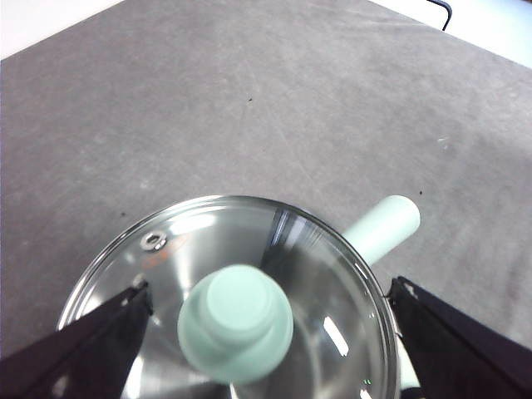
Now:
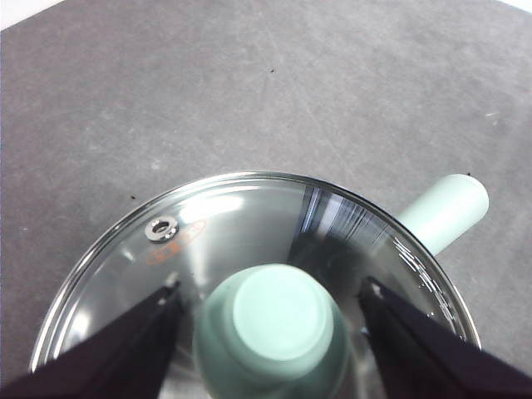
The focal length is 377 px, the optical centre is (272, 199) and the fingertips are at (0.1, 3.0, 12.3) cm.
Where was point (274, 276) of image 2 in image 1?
[236, 272]
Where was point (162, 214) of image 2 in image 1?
[154, 229]
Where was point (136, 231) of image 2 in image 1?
[134, 242]
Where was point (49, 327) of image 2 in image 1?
[68, 318]
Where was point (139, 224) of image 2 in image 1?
[135, 236]
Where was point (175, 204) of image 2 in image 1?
[164, 221]
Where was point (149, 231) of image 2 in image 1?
[144, 242]
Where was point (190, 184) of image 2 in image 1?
[177, 205]
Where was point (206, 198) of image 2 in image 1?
[189, 216]
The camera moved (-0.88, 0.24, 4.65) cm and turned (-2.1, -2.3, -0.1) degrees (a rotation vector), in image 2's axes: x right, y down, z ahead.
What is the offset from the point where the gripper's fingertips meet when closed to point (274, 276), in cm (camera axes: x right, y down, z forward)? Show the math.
Same point in image 1: (236, 272)
Lens distortion: small
Corrected for the turn = (236, 272) rotated by (2.1, 2.3, 0.1) degrees = (251, 258)
Parallax in x = 251 − 274 = -23 px
Pixels from centre = 251 − 272 = -21 px
Depth = (focal length × move right − pixels from centre × move ahead) ÷ parallax = (377 × (-0.88) − (-21) × 4.65) ÷ (-23) = (-331.76 − (-97.65)) ÷ (-23) = -234.11 ÷ (-23) = 10.2 cm
Right of the camera = (x − centre x) × depth ÷ focal length = (274 − 272) × 10.2 ÷ 377 = 0.1 cm
Down from the camera = (y − centre y) × depth ÷ focal length = (276 − 199) × 10.2 ÷ 377 = 2.1 cm
Offset = (right, down, depth) − fingertips = (0.1, 2.1, 10.2) − (0.1, 3.0, 12.3) = (0.0, -0.9, -2.1) cm
Is that point where the fingertips would close? maybe
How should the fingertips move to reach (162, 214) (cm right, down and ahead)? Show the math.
Same point in image 1: (154, 229)
Lens distortion: small
Corrected for the turn = (154, 229) rotated by (2.1, 2.3, 0.1) degrees = (171, 215)
Parallax in x = 171 − 162 = 9 px, too small to triangulate
Depth ≈ 16.4 cm
Right of the camera = (x − centre x) × depth ÷ focal length = (162 − 272) × 16.4 ÷ 377 = -4.8 cm
Down from the camera = (y − centre y) × depth ÷ focal length = (214 − 199) × 16.4 ÷ 377 = 0.7 cm
Offset = (right, down, depth) − fingertips = (-4.8, 0.7, 16.4) − (0.1, 3.0, 12.3) = (-4.9, -2.3, 4.1) cm
Is that point where the fingertips would close? no
